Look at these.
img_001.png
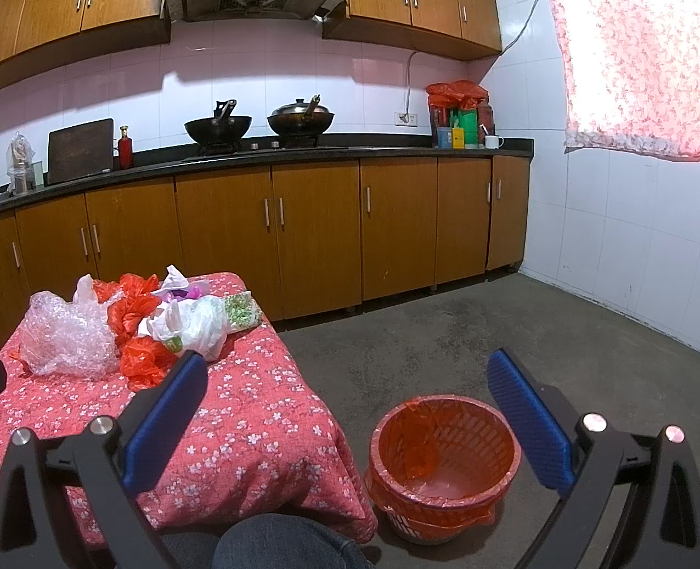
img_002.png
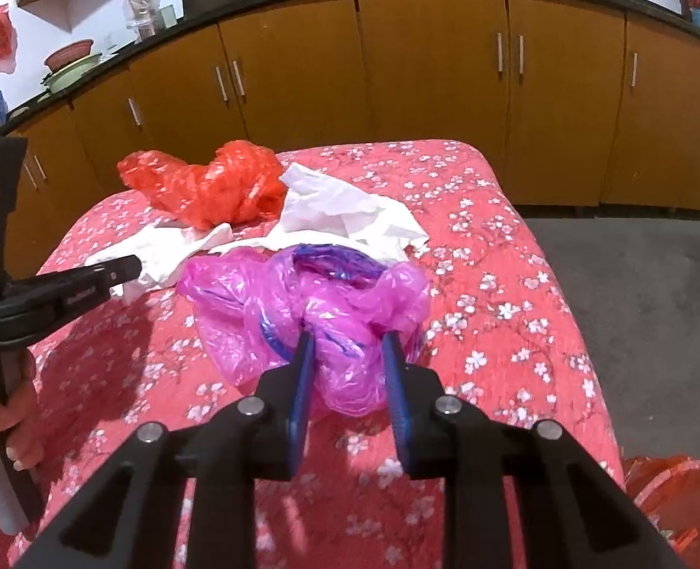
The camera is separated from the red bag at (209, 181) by 9.4in.
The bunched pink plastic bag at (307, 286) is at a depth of 5.0in.
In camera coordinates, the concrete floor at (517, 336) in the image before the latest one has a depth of 52.8in.
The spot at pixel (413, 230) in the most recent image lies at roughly 8.6in from the camera.
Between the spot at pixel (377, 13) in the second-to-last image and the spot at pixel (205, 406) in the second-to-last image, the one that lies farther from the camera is the spot at pixel (377, 13) in the second-to-last image.
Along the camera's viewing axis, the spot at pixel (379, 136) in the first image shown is 75.4in out.
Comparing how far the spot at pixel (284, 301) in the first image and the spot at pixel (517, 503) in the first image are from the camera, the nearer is the spot at pixel (517, 503) in the first image.
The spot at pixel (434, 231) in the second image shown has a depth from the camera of 9.1in.
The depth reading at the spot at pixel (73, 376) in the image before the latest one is 13.8in.
